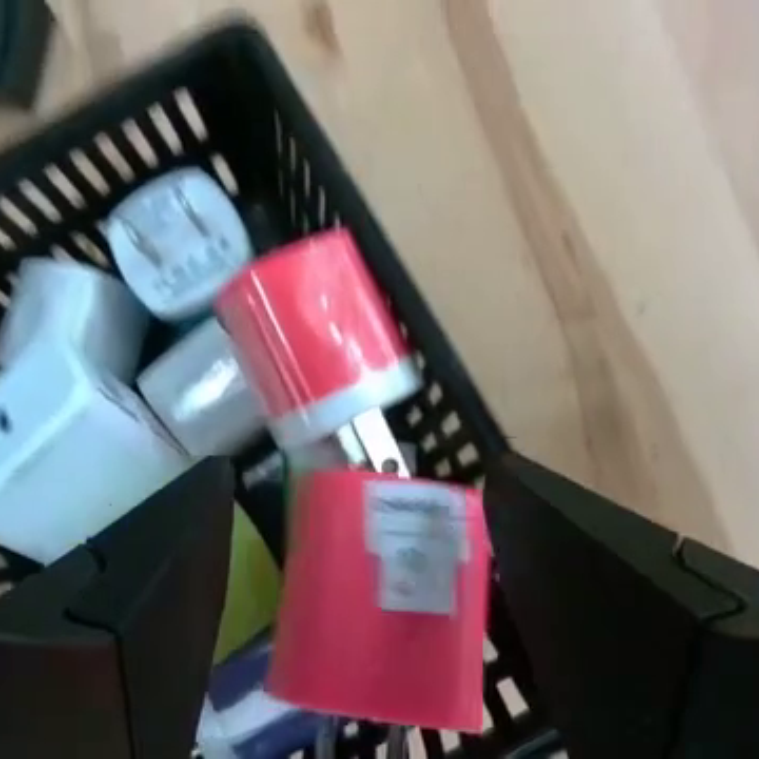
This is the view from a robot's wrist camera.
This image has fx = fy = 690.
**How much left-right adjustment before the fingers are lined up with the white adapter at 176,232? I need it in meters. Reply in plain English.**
Measured left/right from the fingertips, the white adapter at 176,232 sits 0.042m left.

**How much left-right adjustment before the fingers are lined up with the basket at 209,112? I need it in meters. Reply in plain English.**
Measured left/right from the fingertips, the basket at 209,112 sits 0.035m left.

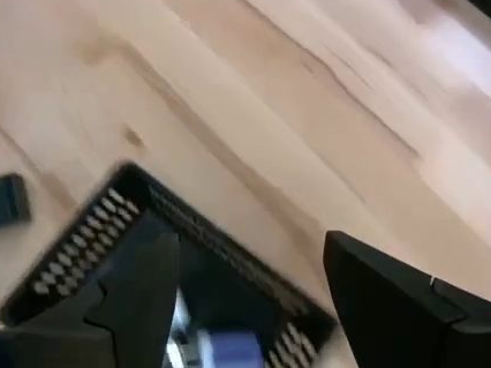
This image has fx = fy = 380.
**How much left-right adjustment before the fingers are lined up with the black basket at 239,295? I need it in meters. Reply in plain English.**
Measured left/right from the fingertips, the black basket at 239,295 sits 0.002m left.

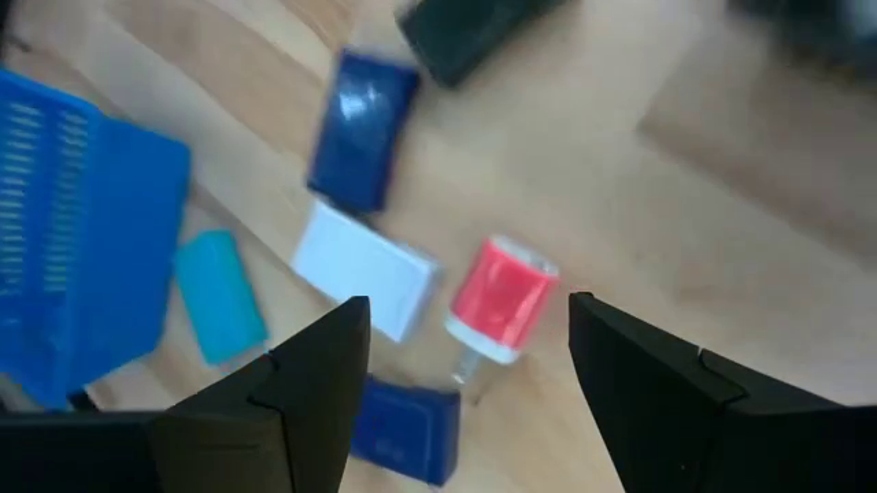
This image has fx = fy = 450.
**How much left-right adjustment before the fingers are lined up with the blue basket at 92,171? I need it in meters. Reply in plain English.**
Measured left/right from the fingertips, the blue basket at 92,171 sits 0.165m left.

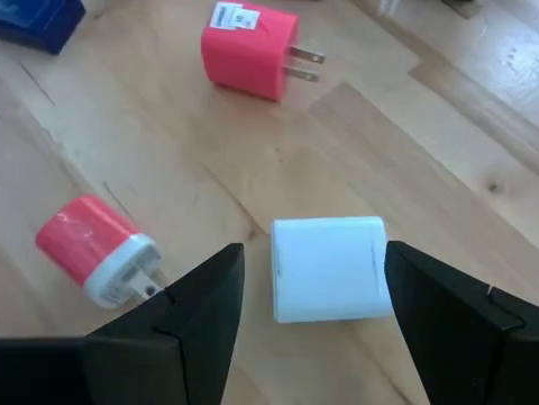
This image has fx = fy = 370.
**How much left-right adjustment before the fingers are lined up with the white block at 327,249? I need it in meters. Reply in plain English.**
Measured left/right from the fingertips, the white block at 327,249 sits 0.004m right.

